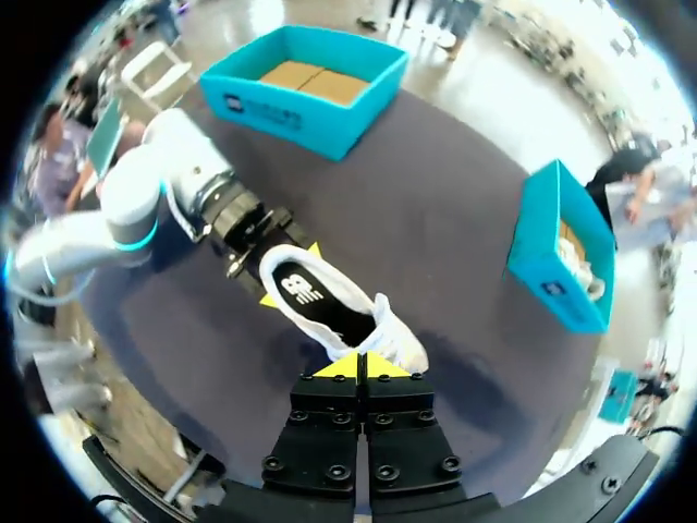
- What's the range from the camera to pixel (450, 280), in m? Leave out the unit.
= 0.403
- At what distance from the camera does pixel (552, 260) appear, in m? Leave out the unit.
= 0.313
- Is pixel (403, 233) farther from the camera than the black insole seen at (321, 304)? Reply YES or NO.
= YES
